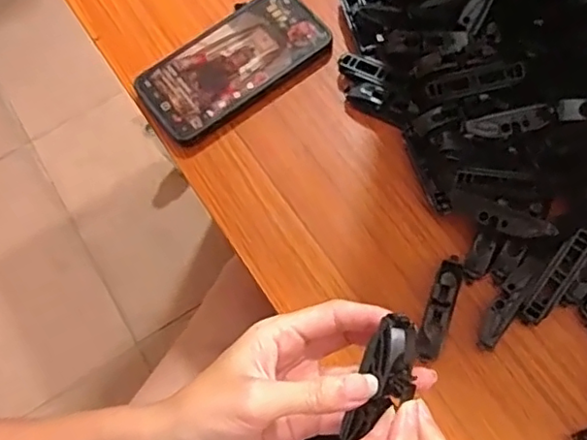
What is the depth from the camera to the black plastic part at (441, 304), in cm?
42.8
